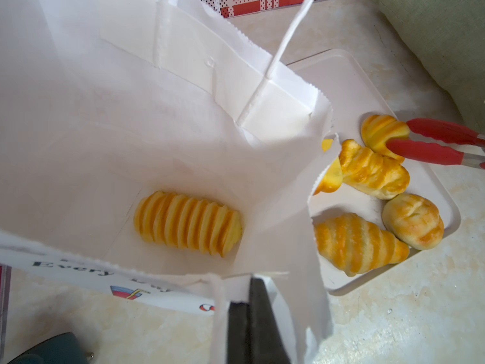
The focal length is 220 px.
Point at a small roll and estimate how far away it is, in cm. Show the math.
Location: (411, 217)
Opposite edges: (401, 240), (428, 200)
Apparent size = √((428 − 401)² + (240 − 200)²) = 48 px
Actual size ≈ 6.9 cm
Distance = focal length × actual size / apparent size = 220 × 6.9 / 48 = 31.6 cm
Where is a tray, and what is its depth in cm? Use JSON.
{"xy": [332, 69], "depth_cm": 45.5}
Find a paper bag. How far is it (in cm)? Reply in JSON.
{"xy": [123, 66], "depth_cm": 16.7}
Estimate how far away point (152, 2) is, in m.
0.132
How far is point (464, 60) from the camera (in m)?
0.357
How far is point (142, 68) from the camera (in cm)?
16.8
